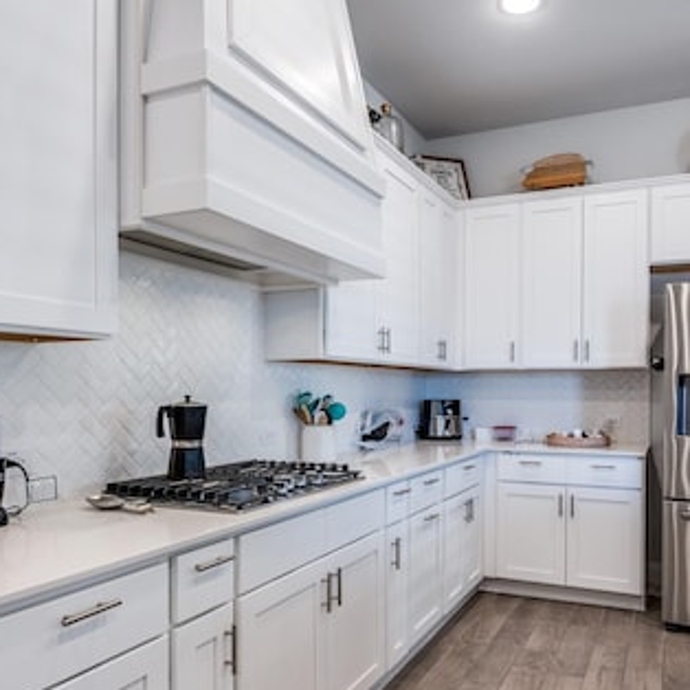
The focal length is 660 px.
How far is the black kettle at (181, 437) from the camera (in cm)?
211.3
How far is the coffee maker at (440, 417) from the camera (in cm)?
437.5
